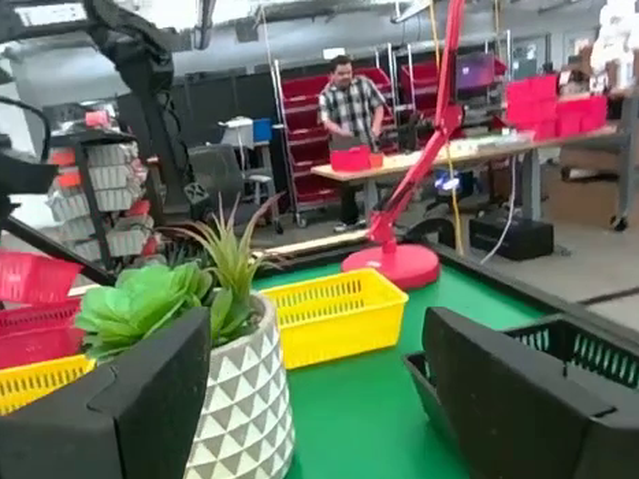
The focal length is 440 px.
Question: fingertips—the potted succulent at (242, 442) distance?
Answer: It's 216 mm.

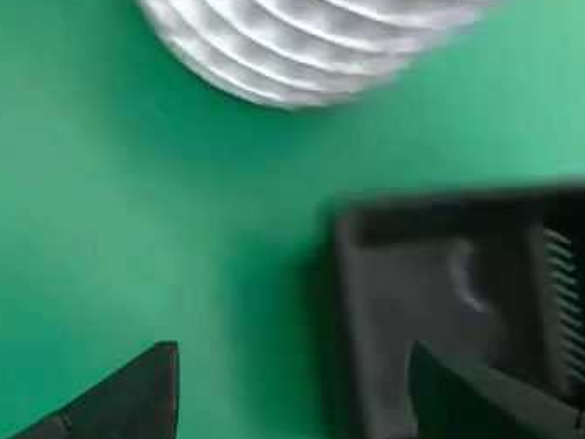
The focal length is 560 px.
Question: fingertips—the black basket at (509, 275) distance?
Answer: It's 220 mm.

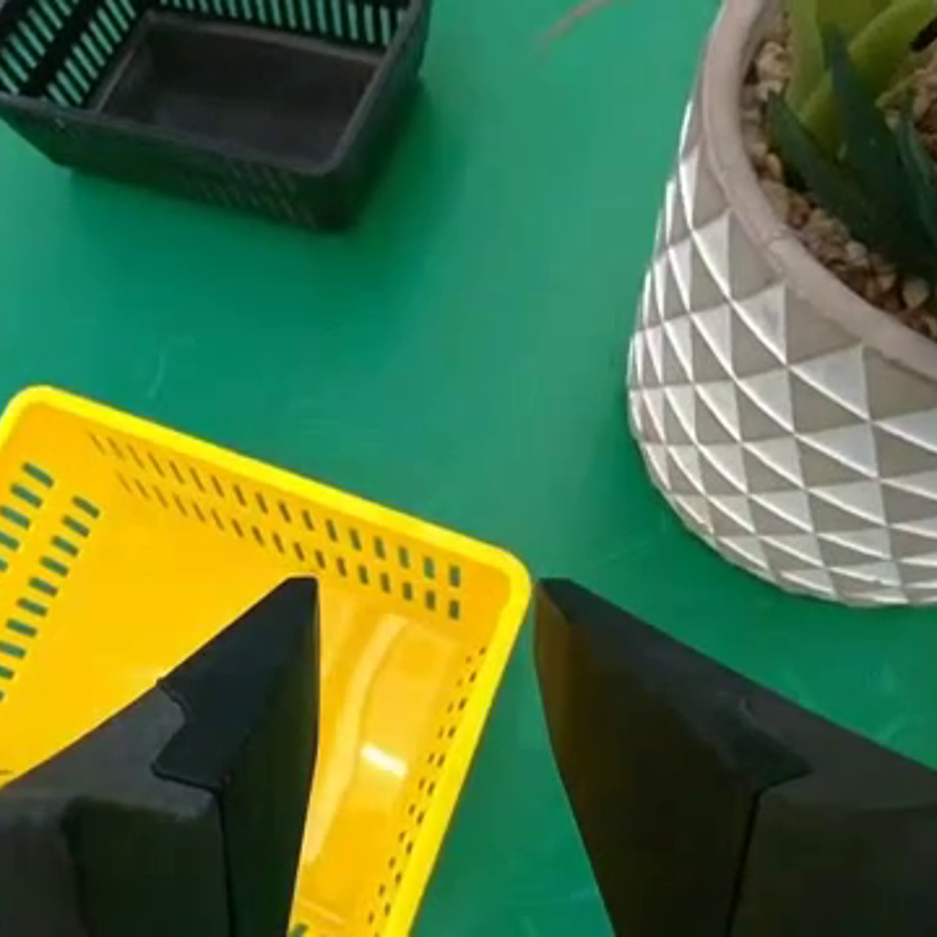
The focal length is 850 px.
Question: fingertips—the potted succulent at (904, 352) distance?
Answer: It's 93 mm.

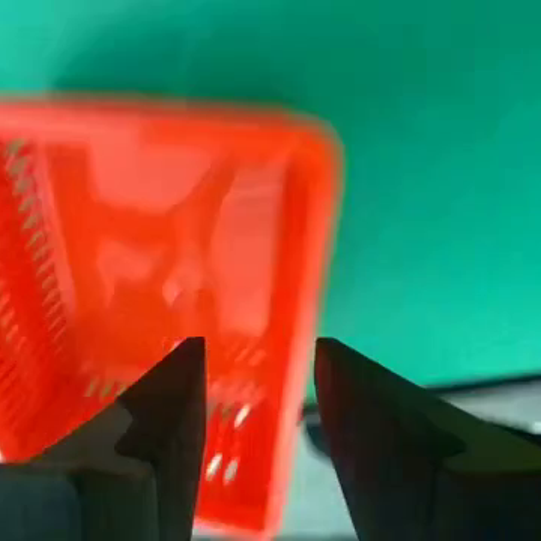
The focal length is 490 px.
Question: fingertips—the red basket at (111, 226) distance?
Answer: It's 98 mm.

